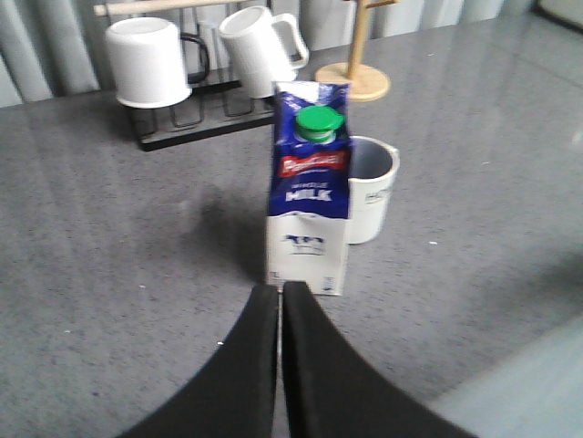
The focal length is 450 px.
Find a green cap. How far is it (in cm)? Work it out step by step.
Location: (319, 120)
Edges: (296, 124), (341, 124)
Size in the image = 341 − 296 = 45 px
True size ≈ 3.4 cm
Distance from the camera = focal length × true size ÷ size in the image = 450 × 3.4 ÷ 45 = 34.0 cm
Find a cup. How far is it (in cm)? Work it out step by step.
Location: (261, 63)
Edges: (233, 62), (299, 34)
Size in the image = √((299 − 233)² + (62 − 34)²) = 72 px
True size ≈ 9.8 cm
Distance from the camera = focal length × true size ÷ size in the image = 450 × 9.8 ÷ 72 = 61.2 cm
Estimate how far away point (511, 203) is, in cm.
55.5
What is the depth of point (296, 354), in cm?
8.1
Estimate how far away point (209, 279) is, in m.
0.467
